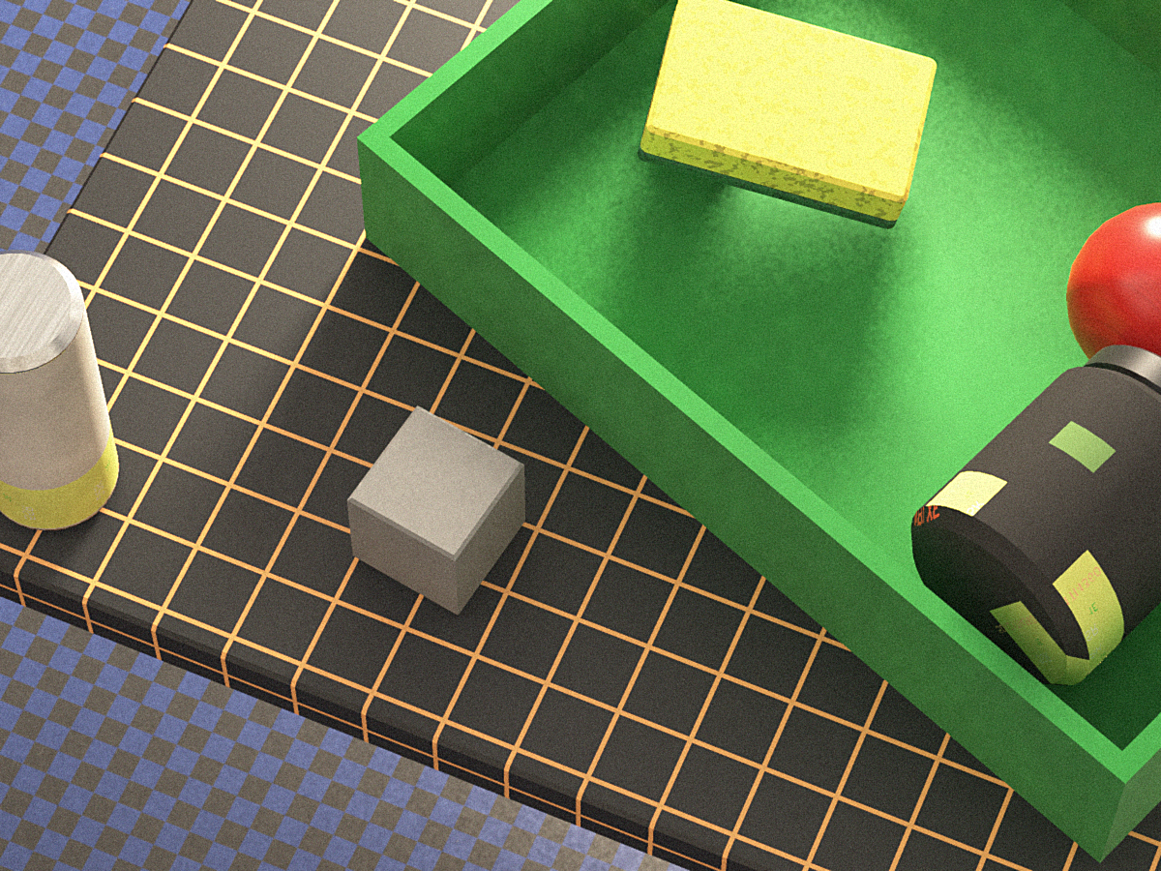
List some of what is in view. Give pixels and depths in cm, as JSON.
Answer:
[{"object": "sponge", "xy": [788, 110], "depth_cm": 152.6}]

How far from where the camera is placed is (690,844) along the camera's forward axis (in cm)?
144.1

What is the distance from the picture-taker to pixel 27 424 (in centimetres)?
142.2

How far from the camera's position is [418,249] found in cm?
153.4

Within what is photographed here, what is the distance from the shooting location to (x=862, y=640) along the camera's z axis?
1.462 m

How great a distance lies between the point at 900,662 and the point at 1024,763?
2.46 inches

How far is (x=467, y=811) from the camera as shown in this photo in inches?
84.42

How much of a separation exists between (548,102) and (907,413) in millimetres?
209

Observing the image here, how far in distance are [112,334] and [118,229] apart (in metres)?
0.050

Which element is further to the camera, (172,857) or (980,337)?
(172,857)

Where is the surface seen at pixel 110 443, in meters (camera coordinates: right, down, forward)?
(-0.185, 0.003, 1.485)

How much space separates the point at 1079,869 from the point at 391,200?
0.381 metres

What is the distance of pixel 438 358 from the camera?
5.057 ft

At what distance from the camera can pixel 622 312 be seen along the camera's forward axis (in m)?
1.549

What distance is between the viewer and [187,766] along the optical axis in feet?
7.077

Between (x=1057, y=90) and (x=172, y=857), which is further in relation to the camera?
(x=172, y=857)

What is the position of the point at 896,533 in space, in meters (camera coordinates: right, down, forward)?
(0.125, 0.039, 1.500)
